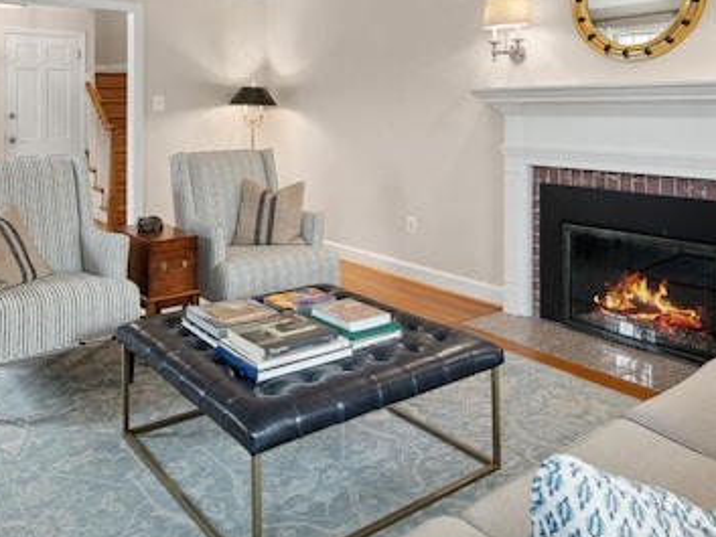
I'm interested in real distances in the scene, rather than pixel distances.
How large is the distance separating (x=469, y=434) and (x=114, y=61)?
596 cm

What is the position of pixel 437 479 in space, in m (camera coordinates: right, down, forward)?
(0.25, 0.68, 2.30)

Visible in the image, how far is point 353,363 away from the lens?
2.10 m

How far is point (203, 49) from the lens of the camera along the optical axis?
5.59m

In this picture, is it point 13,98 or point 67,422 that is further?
point 13,98

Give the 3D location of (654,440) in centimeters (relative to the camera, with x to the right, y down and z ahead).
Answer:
(68, 40, 167)

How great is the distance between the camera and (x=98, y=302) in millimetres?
2841

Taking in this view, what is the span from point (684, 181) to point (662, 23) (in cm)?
77

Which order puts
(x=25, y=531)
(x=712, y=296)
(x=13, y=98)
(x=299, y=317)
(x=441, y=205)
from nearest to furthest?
1. (x=25, y=531)
2. (x=299, y=317)
3. (x=712, y=296)
4. (x=441, y=205)
5. (x=13, y=98)

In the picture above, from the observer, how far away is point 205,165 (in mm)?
3848

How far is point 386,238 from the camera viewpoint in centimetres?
514

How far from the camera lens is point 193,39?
5.52 metres

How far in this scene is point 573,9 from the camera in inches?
146

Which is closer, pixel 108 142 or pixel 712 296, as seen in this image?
pixel 712 296

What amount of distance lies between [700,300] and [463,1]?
7.35ft

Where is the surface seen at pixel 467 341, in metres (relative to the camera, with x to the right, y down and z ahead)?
(0.35, 0.23, 2.29)

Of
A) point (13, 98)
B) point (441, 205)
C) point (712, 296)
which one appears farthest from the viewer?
point (13, 98)

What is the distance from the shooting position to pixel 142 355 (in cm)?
222

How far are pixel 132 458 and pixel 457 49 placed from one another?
320 centimetres

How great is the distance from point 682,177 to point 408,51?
6.76 feet

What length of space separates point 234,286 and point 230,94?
294 centimetres

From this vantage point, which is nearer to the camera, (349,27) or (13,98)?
(349,27)

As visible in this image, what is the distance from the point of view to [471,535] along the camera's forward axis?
1.23m
